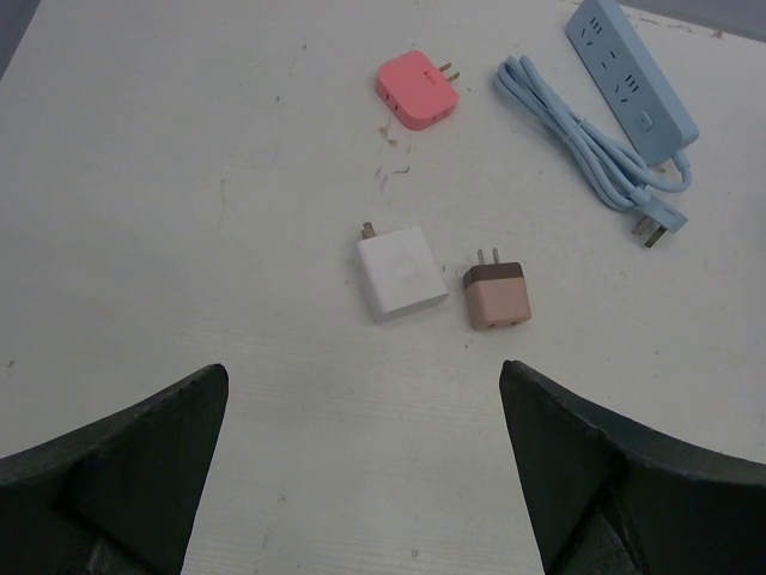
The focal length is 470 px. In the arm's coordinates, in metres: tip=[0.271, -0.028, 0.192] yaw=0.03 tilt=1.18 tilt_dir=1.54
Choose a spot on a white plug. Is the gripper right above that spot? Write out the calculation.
White plug: pixel (400, 274)
Going straight down, the gripper lands at: (334, 413)
Offset right in the picture ≈ 0.041 m
Offset up in the picture ≈ 0.092 m
Picture right, in the arm's axes = (cos(yaw), sin(yaw)) = (cos(0.03), sin(0.03)) = (1.000, 0.030)
Picture up, in the arm's axes = (-sin(yaw), cos(yaw)) = (-0.030, 1.000)
Move = offset right × picture right + offset up × picture up = 0.041 × (1.000, 0.030) + 0.092 × (-0.030, 1.000) = (0.038, 0.093) m
New position = tip + move = (0.271, -0.028) + (0.038, 0.093) = (0.309, 0.065) m
Length of the move = √(0.038² + 0.093²) = 0.100 m
Lined up (within 0.02 m)? 0.100 ≥ 0.02, so no
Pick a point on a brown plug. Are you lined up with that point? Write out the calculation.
Brown plug: pixel (496, 286)
Going straight down, the gripper lands at: (334, 413)
Offset right in the picture ≈ 0.113 m
Offset up in the picture ≈ 0.090 m
Picture right, in the arm's axes = (cos(yaw), sin(yaw)) = (cos(0.03), sin(0.03)) = (1.000, 0.030)
Picture up, in the arm's axes = (-sin(yaw), cos(yaw)) = (-0.030, 1.000)
Move = offset right × picture right + offset up × picture up = 0.113 × (1.000, 0.030) + 0.090 × (-0.030, 1.000) = (0.110, 0.093) m
New position = tip + move = (0.271, -0.028) + (0.110, 0.093) = (0.381, 0.065) m
Length of the move = √(0.110² + 0.093²) = 0.144 m
Lined up (within 0.02 m)? 0.144 ≥ 0.02, so no
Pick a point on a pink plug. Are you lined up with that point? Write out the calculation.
Pink plug: pixel (411, 84)
Going straight down, the gripper lands at: (334, 413)
Offset right in the picture ≈ 0.053 m
Offset up in the picture ≈ 0.275 m
Picture right, in the arm's axes = (cos(yaw), sin(yaw)) = (cos(0.03), sin(0.03)) = (1.000, 0.030)
Picture up, in the arm's axes = (-sin(yaw), cos(yaw)) = (-0.030, 1.000)
Move = offset right × picture right + offset up × picture up = 0.053 × (1.000, 0.030) + 0.275 × (-0.030, 1.000) = (0.045, 0.277) m
New position = tip + move = (0.271, -0.028) + (0.045, 0.277) = (0.316, 0.249) m
Length of the move = √(0.045² + 0.277²) = 0.281 m
Lined up (within 0.02 m)? 0.281 ≥ 0.02, so no
